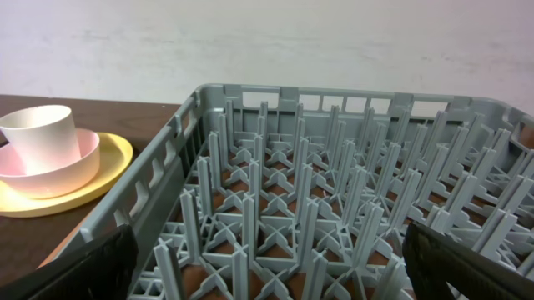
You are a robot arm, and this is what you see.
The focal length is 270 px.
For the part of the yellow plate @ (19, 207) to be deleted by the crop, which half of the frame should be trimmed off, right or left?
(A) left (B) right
A
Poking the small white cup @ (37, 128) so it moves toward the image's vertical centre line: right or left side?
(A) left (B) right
A
